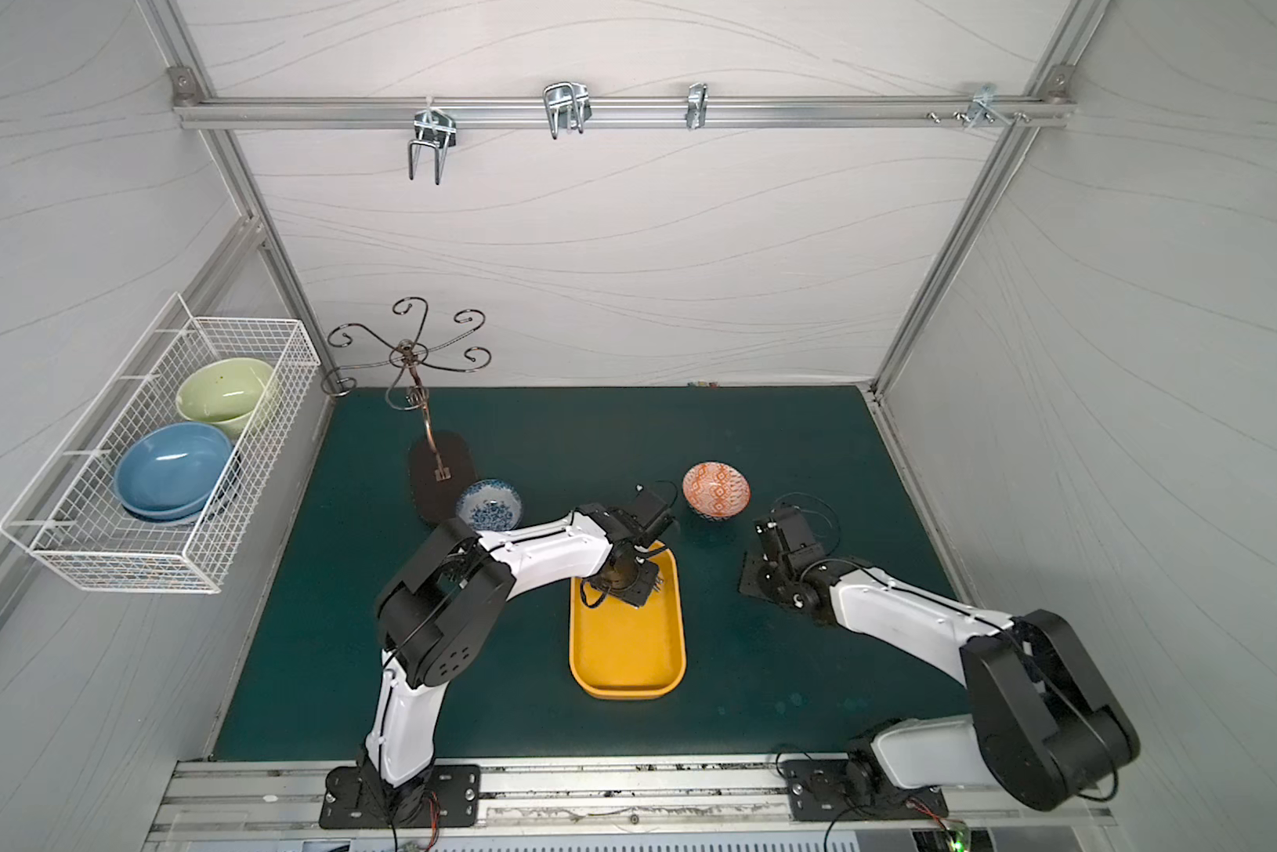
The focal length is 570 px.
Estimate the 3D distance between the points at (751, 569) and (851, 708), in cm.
24.1
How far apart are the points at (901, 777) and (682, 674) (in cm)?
27.3
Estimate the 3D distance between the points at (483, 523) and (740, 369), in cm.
63.3
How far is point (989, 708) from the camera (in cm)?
45.4
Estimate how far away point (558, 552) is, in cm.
59.6
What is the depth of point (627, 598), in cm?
83.5
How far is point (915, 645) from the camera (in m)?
0.55
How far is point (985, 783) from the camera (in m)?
0.51
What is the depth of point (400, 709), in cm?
56.1
